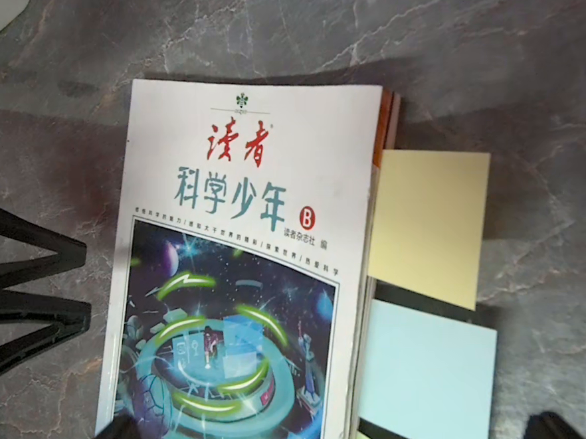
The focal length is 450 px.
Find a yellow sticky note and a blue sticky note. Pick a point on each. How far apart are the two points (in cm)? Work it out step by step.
Yellow sticky note: at (432, 186), depth ≈ 19.5 cm
Blue sticky note: at (427, 369), depth ≈ 19.6 cm
Difference across the image ≈ 7.5 cm
Depth difference = 19.6 − 19.5 = 0.1 cm
Total distance = √(difference across the image² + depth difference²) = √(7.5² + 0.1²) = 7.5 cm
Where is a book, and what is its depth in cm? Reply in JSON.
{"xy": [241, 289], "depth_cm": 25.1}
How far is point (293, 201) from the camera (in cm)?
23.4
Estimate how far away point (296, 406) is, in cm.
22.8
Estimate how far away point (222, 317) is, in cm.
25.8
